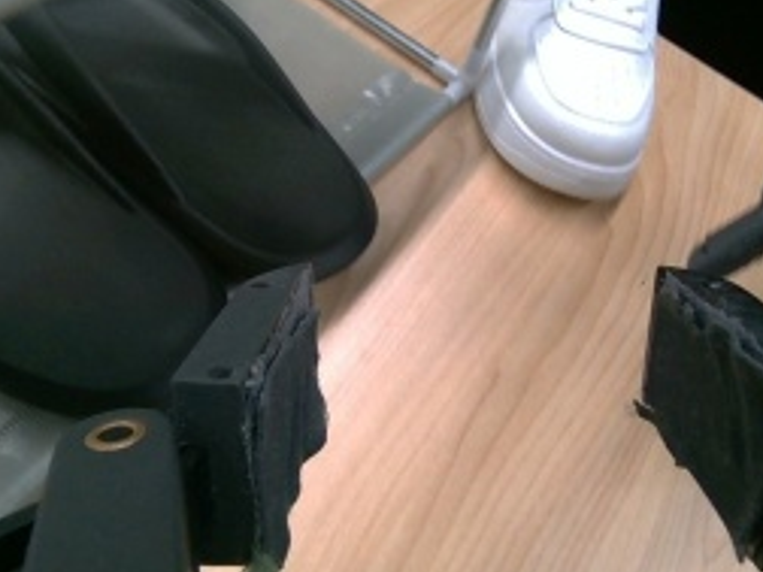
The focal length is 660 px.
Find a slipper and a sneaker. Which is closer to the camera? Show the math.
Slipper: pixel (198, 122), depth ≈ 31.4 cm
Sneaker: pixel (567, 86), depth ≈ 35.9 cm
Comparison: 31.4 < 35.9
Answer: slipper
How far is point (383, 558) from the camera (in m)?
0.270
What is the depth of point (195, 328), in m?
0.260
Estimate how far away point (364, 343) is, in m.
0.315
